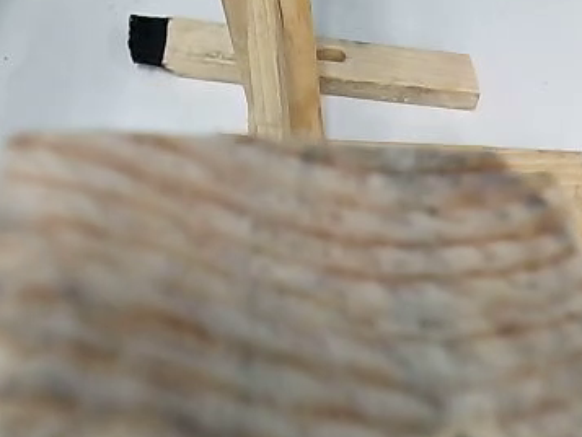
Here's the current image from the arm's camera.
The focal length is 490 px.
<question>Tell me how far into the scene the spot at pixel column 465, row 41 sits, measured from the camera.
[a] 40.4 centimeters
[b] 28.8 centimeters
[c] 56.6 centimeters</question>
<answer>a</answer>
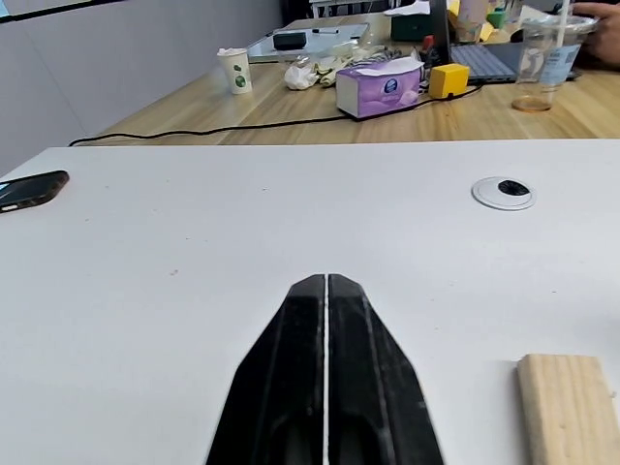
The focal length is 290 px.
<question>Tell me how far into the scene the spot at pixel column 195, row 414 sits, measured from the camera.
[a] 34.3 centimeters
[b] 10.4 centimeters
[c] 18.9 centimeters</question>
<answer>c</answer>
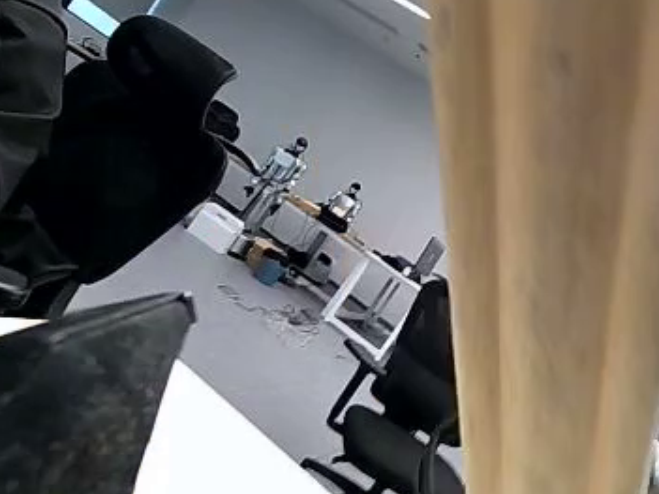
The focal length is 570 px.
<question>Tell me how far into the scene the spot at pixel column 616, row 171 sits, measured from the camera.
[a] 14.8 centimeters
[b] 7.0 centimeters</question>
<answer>b</answer>
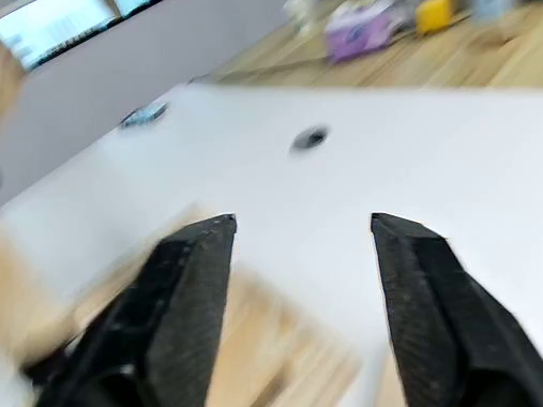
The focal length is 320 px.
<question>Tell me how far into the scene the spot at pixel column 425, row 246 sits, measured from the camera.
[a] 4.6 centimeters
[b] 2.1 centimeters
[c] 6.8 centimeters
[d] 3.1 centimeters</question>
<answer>c</answer>
